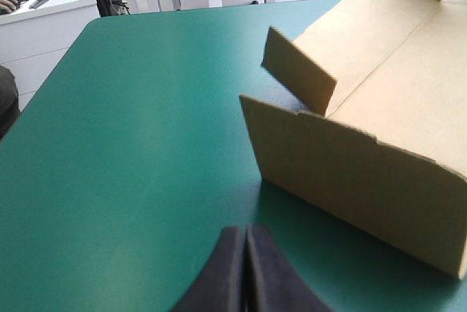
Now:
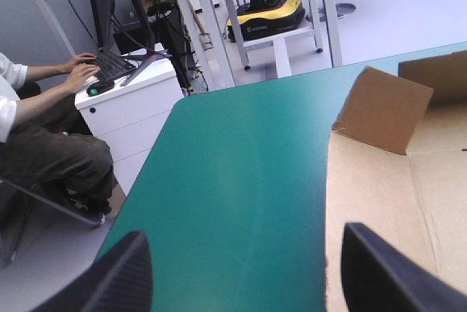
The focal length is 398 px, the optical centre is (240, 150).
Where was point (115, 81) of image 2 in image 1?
[24, 2]
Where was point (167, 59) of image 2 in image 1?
out of view
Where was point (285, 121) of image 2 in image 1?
[210, 53]
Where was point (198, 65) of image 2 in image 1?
[124, 0]
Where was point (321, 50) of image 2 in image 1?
[256, 2]
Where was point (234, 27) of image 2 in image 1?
out of view
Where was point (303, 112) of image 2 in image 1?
[230, 46]
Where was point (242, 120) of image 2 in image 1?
[164, 47]
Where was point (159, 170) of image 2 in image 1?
[64, 91]
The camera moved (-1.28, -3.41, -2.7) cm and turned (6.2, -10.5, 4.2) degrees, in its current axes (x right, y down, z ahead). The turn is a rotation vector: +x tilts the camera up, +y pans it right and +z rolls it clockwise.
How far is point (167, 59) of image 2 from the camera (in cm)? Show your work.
Match in image 1: out of view, so can't triangulate
Depth by eye: about 163.1 cm
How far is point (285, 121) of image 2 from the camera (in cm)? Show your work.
Match in image 1: (210, 53)
Lens distortion: small
Without the rotation = (210, 53) rotated by (-6.2, 10.5, -4.2) degrees = (278, 97)
Disparity in y = 97 - 121 = -24 px
Pixels from centre = 97 - 150 = -53 px
Depth = (focal length * move down - pixels from centre * move ahead) / disparity = (398 * (-3.41) - (-53) * (-2.7)) / (-24) = (-1357.18 - 143.1) / (-24) = -1500.28 / (-24) = 62.5 cm
